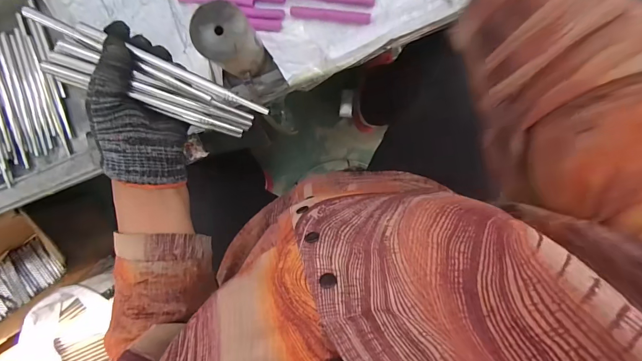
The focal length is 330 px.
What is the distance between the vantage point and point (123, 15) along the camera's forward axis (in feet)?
1.46

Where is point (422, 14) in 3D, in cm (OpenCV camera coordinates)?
(12.7, -21.1, 42.2)

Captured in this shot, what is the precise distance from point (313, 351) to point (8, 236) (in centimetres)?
135.0

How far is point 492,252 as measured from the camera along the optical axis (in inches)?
8.26

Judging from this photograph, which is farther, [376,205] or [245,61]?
[245,61]

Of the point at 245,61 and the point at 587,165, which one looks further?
the point at 245,61

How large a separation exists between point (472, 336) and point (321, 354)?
0.09 m

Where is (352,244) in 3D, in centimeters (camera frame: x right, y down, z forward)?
(2.4, 5.0, 26.5)

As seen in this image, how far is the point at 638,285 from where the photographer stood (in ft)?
0.56

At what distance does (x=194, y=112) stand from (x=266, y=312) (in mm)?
192

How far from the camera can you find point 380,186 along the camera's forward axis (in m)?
0.42

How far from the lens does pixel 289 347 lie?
0.671ft

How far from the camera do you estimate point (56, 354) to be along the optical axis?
2.733 ft

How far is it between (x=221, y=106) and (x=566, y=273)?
0.936 ft

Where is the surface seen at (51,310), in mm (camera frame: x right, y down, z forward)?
(-658, 317, 777)

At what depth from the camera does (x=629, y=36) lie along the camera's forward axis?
22.4 cm

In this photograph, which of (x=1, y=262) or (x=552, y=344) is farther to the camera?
(x=1, y=262)

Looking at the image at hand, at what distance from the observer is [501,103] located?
0.901 ft

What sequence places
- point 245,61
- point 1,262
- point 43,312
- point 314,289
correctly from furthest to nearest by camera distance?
point 1,262 → point 43,312 → point 245,61 → point 314,289

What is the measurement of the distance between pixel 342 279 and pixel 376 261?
0.03 m

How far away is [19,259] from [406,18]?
4.694 feet

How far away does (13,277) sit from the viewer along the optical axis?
1.11 meters

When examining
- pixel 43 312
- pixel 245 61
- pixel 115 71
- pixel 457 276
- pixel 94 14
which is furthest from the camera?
pixel 43 312
